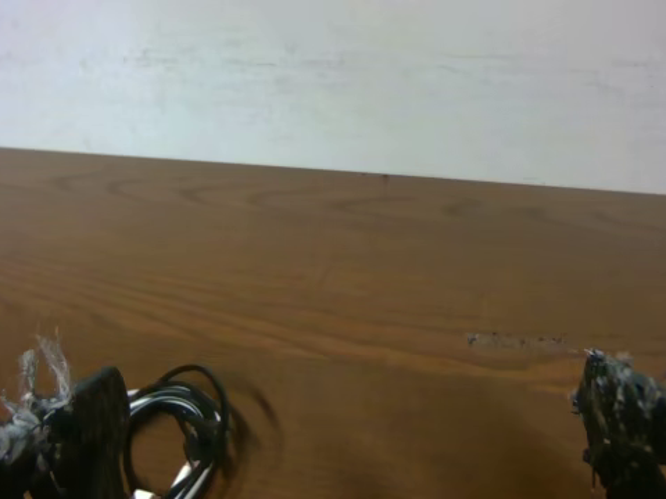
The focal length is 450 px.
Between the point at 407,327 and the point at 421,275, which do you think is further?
the point at 421,275

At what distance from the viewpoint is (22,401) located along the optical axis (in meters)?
0.297

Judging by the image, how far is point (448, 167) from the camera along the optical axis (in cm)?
57.4

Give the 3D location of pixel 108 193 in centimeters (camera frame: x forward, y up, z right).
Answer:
(56.6, 7.0, -28.0)

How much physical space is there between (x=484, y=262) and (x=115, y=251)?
0.362 metres

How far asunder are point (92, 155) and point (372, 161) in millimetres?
424

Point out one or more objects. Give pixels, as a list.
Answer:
- black cord [203, 413]

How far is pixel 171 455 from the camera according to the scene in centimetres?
26.4

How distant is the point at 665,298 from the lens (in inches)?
14.68

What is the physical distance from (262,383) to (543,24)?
0.460m

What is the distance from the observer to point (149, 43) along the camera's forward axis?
58.0 centimetres

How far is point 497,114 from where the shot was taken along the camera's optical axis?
0.528 meters

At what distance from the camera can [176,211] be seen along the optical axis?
52.2 cm

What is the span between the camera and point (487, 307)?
0.370m

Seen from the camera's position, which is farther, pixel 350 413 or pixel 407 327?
pixel 407 327

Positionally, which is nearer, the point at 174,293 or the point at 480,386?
the point at 480,386

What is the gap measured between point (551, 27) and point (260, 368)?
45.6cm

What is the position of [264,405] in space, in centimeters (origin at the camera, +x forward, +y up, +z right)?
(29.2, -10.1, -4.4)
